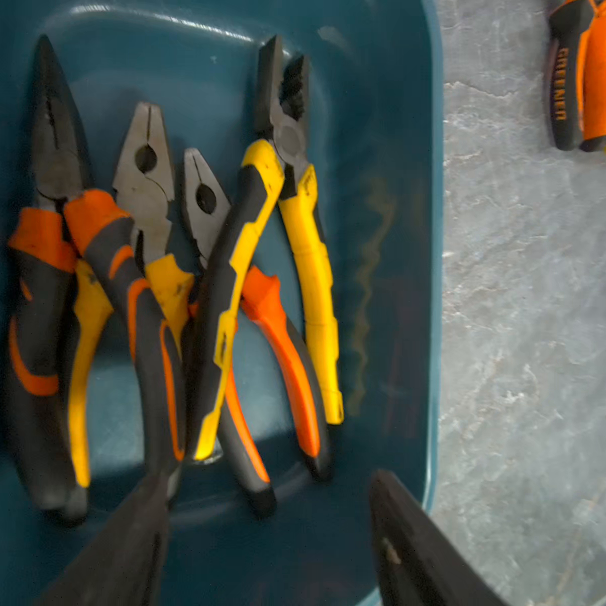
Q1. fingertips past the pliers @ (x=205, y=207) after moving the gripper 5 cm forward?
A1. Nope

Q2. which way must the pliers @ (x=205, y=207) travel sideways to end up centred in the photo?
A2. right

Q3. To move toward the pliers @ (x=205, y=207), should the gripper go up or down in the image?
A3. up

